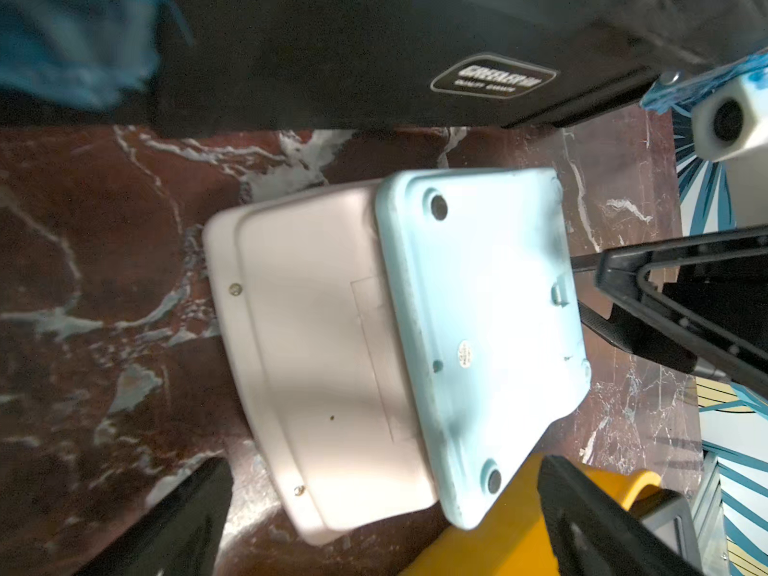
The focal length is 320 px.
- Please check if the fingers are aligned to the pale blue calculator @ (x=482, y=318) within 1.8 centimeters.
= No
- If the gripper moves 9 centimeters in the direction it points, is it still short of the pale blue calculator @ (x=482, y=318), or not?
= No
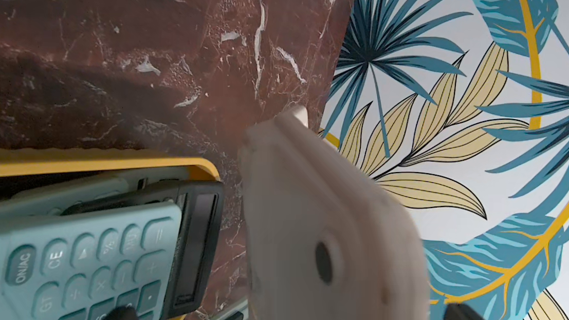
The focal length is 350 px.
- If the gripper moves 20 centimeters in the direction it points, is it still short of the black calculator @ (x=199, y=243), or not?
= No
